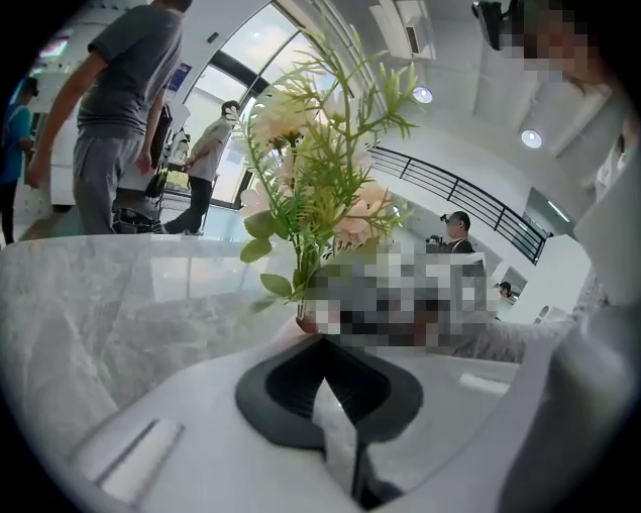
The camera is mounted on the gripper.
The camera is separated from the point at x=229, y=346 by 0.6 ft.
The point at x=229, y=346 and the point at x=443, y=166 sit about 17.7 ft from each other.
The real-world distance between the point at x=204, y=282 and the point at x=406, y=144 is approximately 18.6 ft.
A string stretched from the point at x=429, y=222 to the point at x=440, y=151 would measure 7.0 ft.
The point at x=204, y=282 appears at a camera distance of 0.9 ft.
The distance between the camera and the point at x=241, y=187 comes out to 9.7 ft.
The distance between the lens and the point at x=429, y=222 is 13.3 ft.
